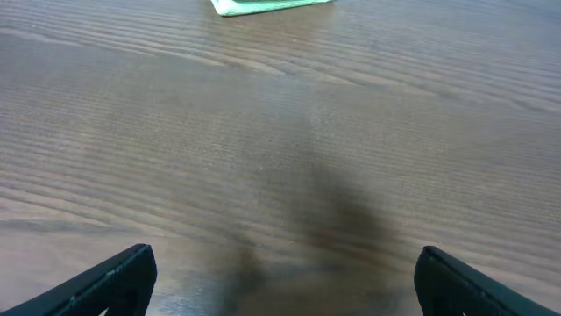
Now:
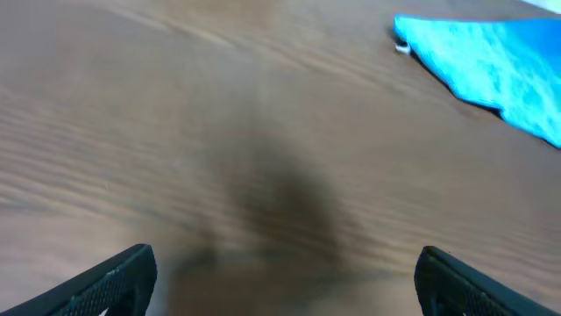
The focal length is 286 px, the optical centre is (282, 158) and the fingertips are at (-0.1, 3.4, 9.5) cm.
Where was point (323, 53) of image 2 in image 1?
[369, 67]
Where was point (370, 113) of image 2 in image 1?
[425, 121]
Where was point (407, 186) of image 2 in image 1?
[472, 193]
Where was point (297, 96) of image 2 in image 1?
[346, 112]
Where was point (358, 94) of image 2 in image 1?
[410, 103]
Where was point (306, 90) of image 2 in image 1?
[355, 106]
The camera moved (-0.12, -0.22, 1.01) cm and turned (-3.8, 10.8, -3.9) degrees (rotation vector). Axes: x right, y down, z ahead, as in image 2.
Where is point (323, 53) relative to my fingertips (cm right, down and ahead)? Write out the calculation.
Same point in image 1: (369, 67)
Lens distortion: small
Without the rotation = (369, 67) rotated by (3.8, -10.8, 3.9) degrees = (320, 54)
Disparity in x = 320 - 323 = -3 px, too small to triangulate
Depth ≈ 30.4 cm
Right of the camera ≈ 4.3 cm
Down from the camera ≈ -11.3 cm
Offset = (right, down, depth) - fingertips = (4.3, -11.3, 30.4) - (-0.1, 3.4, 9.5) = (4.4, -14.7, 20.9) cm
Between the fingers? no
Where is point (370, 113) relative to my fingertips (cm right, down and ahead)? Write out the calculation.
Same point in image 1: (425, 121)
Lens distortion: small
Without the rotation = (425, 121) rotated by (3.8, -10.8, 3.9) degrees = (366, 112)
Disparity in x = 366 - 370 = -4 px, too small to triangulate
Depth ≈ 27.8 cm
Right of the camera = (x - centre x) · depth / focal length = (370 - 282) · 27.8 / 286 = 8.6 cm
Down from the camera = (y - centre y) · depth / focal length = (113 - 158) · 27.8 / 286 = -4.4 cm
Offset = (right, down, depth) - fingertips = (8.6, -4.4, 27.8) - (-0.1, 3.4, 9.5) = (8.7, -7.8, 18.3) cm
Between the fingers? no
